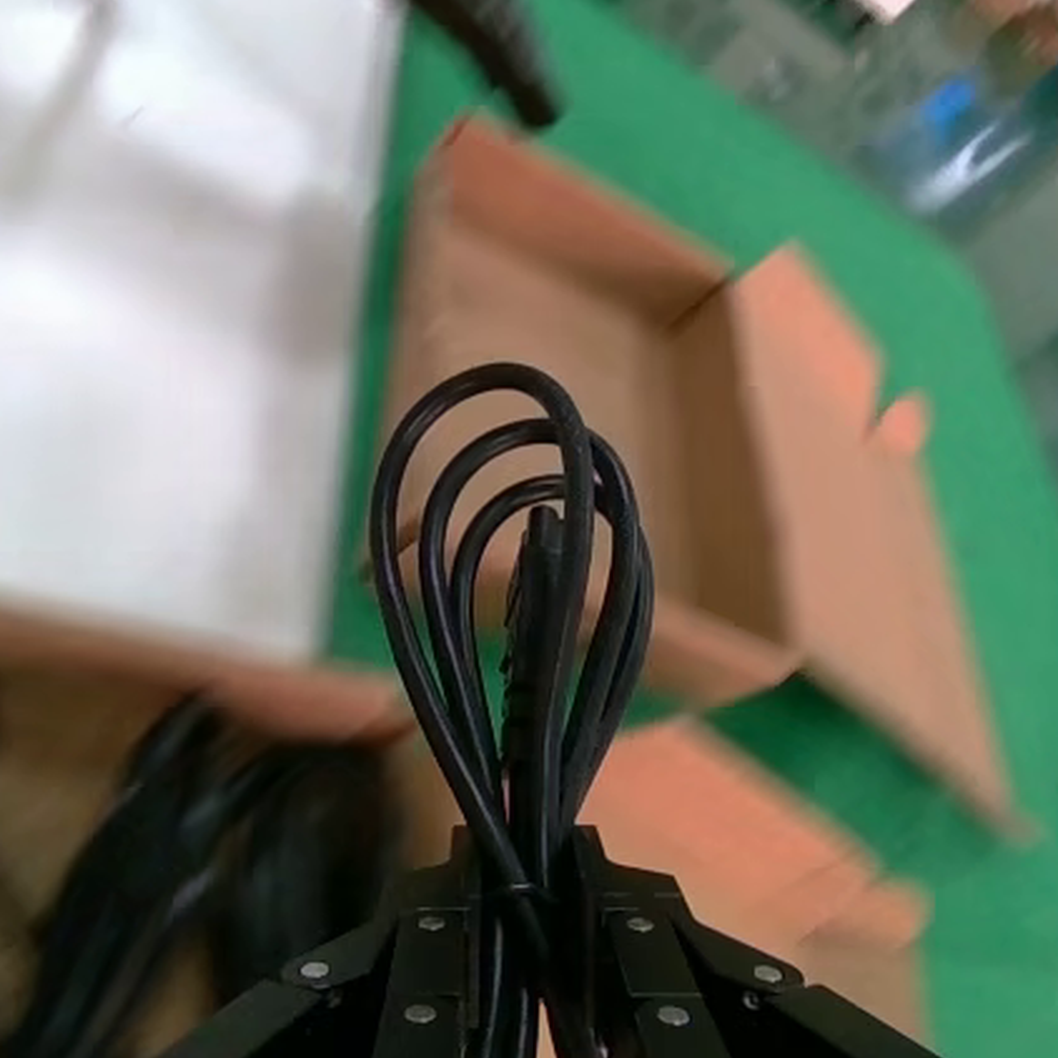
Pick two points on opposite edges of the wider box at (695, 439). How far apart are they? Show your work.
Actual size ≈ 42.8 cm
Endpoints: (425, 169), (992, 736)
Size in the image = sqrt((992 - 425)^2 + (736 - 169)^2) = 802 px
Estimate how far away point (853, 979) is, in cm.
39.2
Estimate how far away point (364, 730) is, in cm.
30.7
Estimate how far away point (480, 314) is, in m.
0.49
